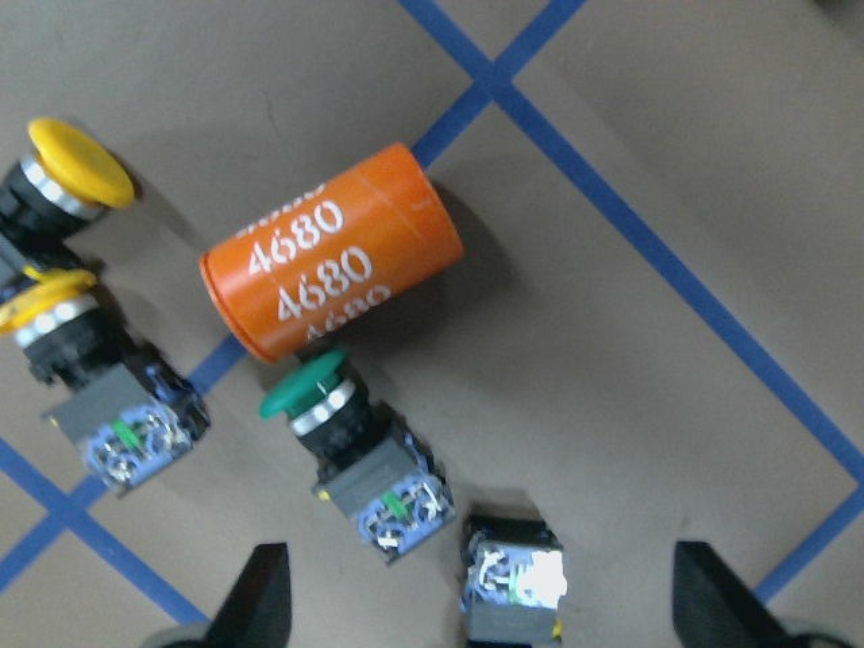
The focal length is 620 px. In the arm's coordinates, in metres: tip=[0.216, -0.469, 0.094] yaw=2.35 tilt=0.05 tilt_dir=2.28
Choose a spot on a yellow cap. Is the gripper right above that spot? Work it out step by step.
Yellow cap: pixel (73, 158)
Going straight down, the gripper lands at: (455, 441)
Error right in the image ≈ -0.129 m
Error up in the image ≈ 0.109 m
Image right, in the arm's axes = (cos(yaw), sin(yaw)) = (cos(2.35), sin(2.35)) = (-0.703, 0.711)
Image up, in the arm's axes = (-sin(yaw), cos(yaw)) = (-0.711, -0.703)
Move = error right * image right + error up * image up = -0.129 * (-0.703, 0.711) + 0.109 * (-0.711, -0.703) = (0.013, -0.168) m
New position = tip + move = (0.216, -0.469) + (0.013, -0.168) = (0.229, -0.637) m
Length of the move = sqrt(0.013^2 + (-0.168)^2) = 0.169 m
Lined up (within 0.02 m)? 0.169 >= 0.02, so no
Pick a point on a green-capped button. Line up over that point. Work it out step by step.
Green-capped button: pixel (316, 378)
Going straight down, the gripper lands at: (455, 441)
Error right in the image ≈ -0.050 m
Error up in the image ≈ 0.034 m
Image right, in the arm's axes = (cos(yaw), sin(yaw)) = (cos(2.35), sin(2.35)) = (-0.703, 0.711)
Image up, in the arm's axes = (-sin(yaw), cos(yaw)) = (-0.711, -0.703)
Move = error right * image right + error up * image up = -0.050 * (-0.703, 0.711) + 0.034 * (-0.711, -0.703) = (0.011, -0.059) m
New position = tip + move = (0.216, -0.469) + (0.011, -0.059) = (0.227, -0.528) m
Length of the move = sqrt(0.011^2 + (-0.059)^2) = 0.060 m
Already lined up (within 0.02 m)? 0.060 >= 0.02, so no
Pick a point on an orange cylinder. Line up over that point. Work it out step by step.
Orange cylinder: pixel (365, 236)
Going straight down, the gripper lands at: (455, 441)
Error right in the image ≈ -0.032 m
Error up in the image ≈ 0.082 m
Image right, in the arm's axes = (cos(yaw), sin(yaw)) = (cos(2.35), sin(2.35)) = (-0.703, 0.711)
Image up, in the arm's axes = (-sin(yaw), cos(yaw)) = (-0.711, -0.703)
Move = error right * image right + error up * image up = -0.032 * (-0.703, 0.711) + 0.082 * (-0.711, -0.703) = (-0.036, -0.080) m
New position = tip + move = (0.216, -0.469) + (-0.036, -0.080) = (0.180, -0.549) m
Length of the move = sqrt((-0.036)^2 + (-0.080)^2) = 0.088 m
Already lined up (within 0.02 m)? 0.088 >= 0.02, so no
